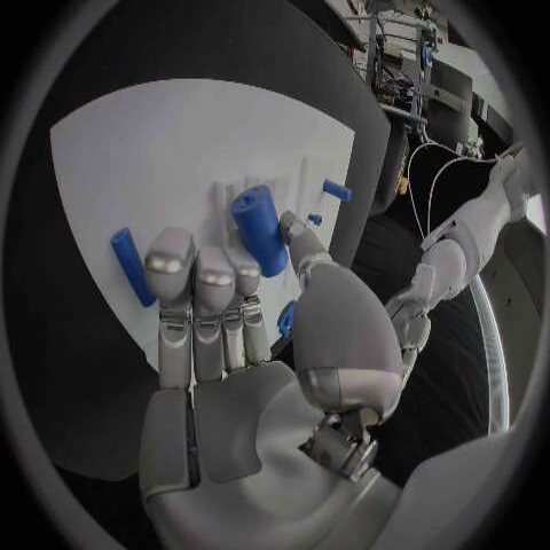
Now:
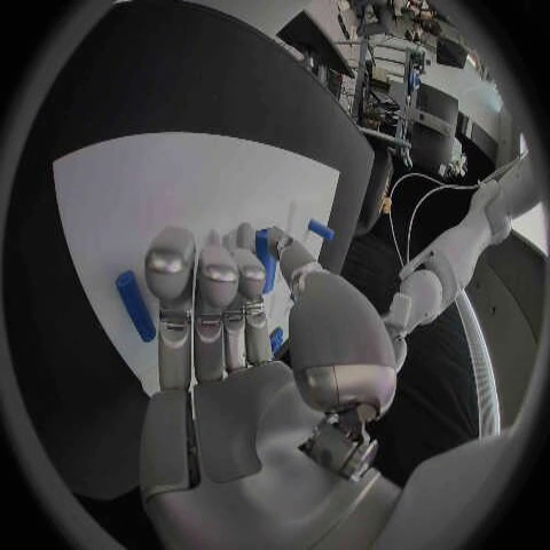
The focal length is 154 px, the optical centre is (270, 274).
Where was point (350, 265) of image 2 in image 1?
[366, 245]
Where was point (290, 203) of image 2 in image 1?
[304, 155]
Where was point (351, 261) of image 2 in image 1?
[367, 242]
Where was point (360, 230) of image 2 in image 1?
[376, 209]
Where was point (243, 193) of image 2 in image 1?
[252, 136]
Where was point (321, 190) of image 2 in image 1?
[336, 149]
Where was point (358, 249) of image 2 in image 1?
[374, 229]
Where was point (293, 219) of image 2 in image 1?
[308, 174]
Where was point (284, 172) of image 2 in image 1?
[296, 121]
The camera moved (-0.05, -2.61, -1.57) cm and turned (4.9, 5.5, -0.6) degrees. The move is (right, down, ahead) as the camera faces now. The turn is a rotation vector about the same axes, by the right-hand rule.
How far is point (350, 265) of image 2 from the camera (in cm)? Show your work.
In image 1: (366, 245)
Lens distortion: too large to triangulate
Estimated depth ≈ 159.3 cm
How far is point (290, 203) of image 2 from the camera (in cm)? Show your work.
In image 1: (304, 155)
Lens distortion: too large to triangulate
Estimated depth ≈ 19.2 cm
